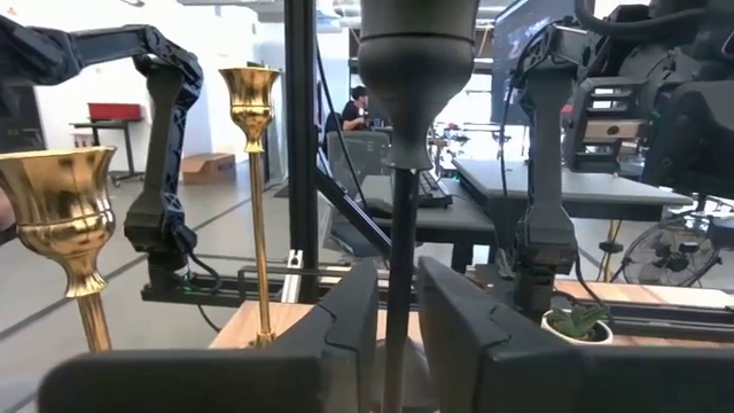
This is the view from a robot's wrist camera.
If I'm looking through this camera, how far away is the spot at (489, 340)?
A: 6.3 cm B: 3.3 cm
A
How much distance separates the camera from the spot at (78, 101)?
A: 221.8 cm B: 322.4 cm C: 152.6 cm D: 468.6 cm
D
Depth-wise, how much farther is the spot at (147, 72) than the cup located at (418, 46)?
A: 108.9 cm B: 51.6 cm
B
